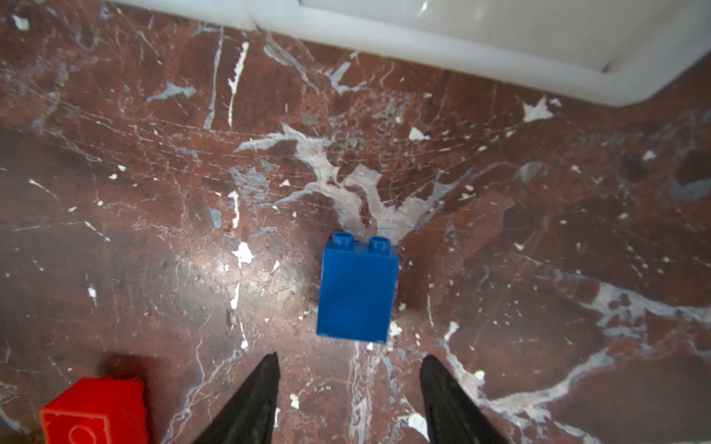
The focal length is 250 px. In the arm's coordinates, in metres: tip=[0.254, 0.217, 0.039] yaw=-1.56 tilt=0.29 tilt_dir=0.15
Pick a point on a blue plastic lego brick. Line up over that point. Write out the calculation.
Blue plastic lego brick: at (356, 292)
Spot straight below the gripper: (351, 339)
Error right in the image ≈ 0.002 m
Error up in the image ≈ 0.021 m
Image right, in the arm's axes = (cos(yaw), sin(yaw)) = (cos(-1.56), sin(-1.56)) = (0.011, -1.000)
Image up, in the arm's axes = (-sin(yaw), cos(yaw)) = (1.000, 0.011)
Move = error right × image right + error up × image up = 0.002 × (0.011, -1.000) + 0.021 × (1.000, 0.011) = (0.021, -0.002) m
Target = tip + move = (0.254, 0.217) + (0.021, -0.002) = (0.275, 0.215) m
Length of the move = √(0.021² + (-0.002)²) = 0.021 m
Already lined up (within 0.02 m)? 0.021 ≥ 0.02, so no
